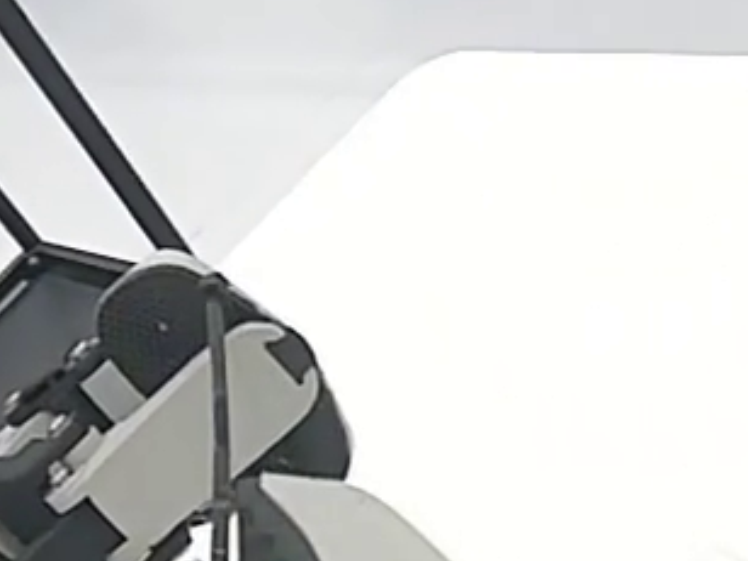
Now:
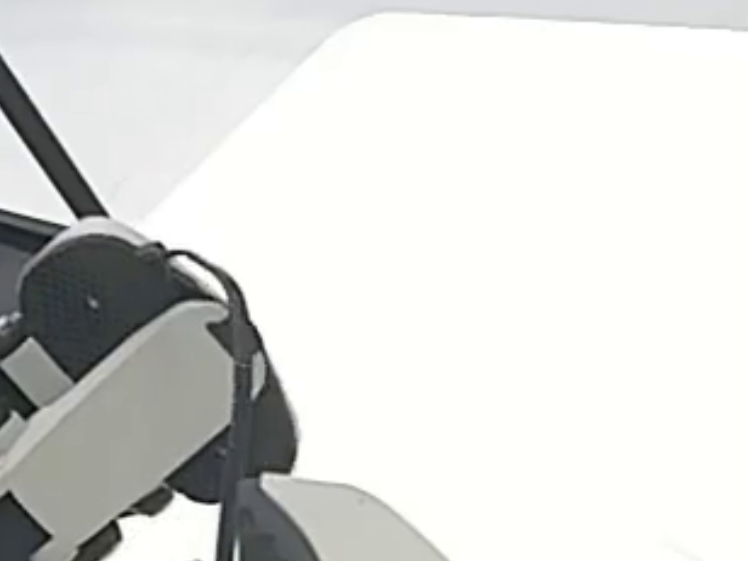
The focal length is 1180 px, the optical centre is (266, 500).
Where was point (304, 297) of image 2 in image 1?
[379, 325]
